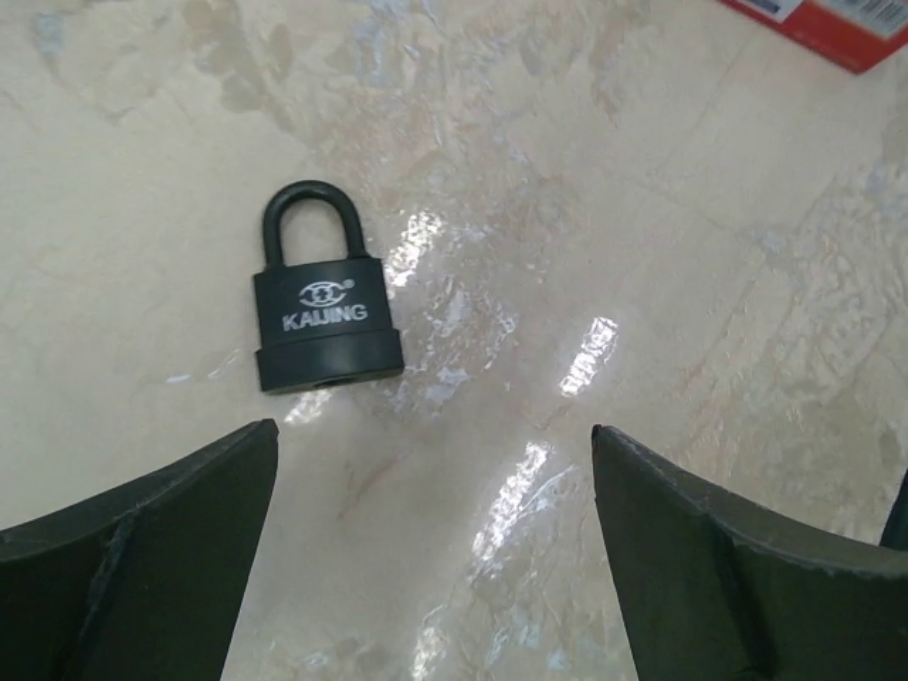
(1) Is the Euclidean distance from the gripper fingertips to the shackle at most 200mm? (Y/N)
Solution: Y
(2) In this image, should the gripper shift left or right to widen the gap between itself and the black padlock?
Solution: right
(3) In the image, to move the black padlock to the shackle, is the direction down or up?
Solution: up
